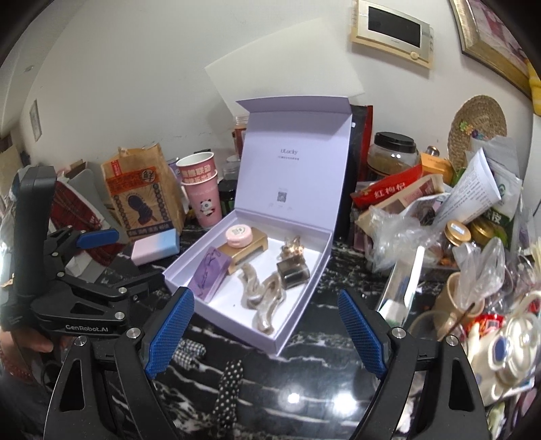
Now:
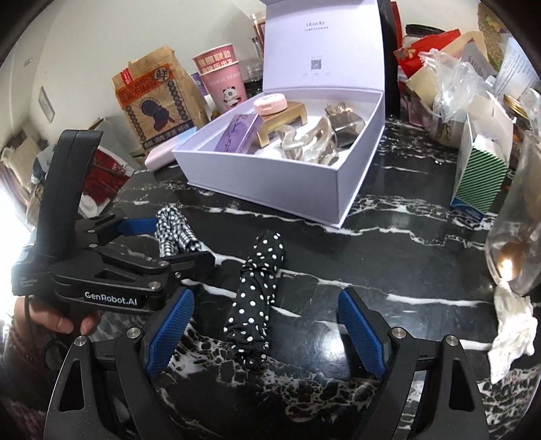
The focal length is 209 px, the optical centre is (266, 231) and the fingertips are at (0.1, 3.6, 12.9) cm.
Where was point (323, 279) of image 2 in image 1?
[265, 386]
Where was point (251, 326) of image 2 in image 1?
[227, 411]
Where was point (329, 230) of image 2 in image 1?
[270, 357]
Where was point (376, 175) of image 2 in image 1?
[310, 313]
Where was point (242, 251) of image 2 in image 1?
[217, 364]
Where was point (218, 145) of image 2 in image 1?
[196, 272]
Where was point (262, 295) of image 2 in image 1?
[232, 396]
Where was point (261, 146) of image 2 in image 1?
[229, 273]
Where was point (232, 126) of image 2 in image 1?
[207, 258]
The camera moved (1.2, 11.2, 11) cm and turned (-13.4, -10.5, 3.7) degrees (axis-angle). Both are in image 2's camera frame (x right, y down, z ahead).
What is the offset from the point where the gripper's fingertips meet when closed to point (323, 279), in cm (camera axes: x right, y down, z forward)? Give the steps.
Same point in image 1: (265, 386)
Lens distortion: too large to triangulate
Depth ≈ 14.5 cm
Right of the camera ≈ 4.1 cm
Down from the camera ≈ 3.5 cm
Offset = (right, down, depth) - fingertips = (4.1, 3.5, 14.5) - (0.1, 3.6, 12.9) = (4.0, -0.1, 1.6) cm
Between the fingers? no
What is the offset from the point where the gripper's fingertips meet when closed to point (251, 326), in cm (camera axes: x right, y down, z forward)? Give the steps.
Same point in image 1: (227, 411)
Lens distortion: too large to triangulate
Depth ≈ 11.2 cm
Right of the camera ≈ -0.9 cm
Down from the camera ≈ 5.5 cm
Offset = (right, down, depth) - fingertips = (-0.9, 5.5, 11.2) - (0.1, 3.6, 12.9) = (-1.0, 1.9, -1.7) cm
Between the fingers? maybe
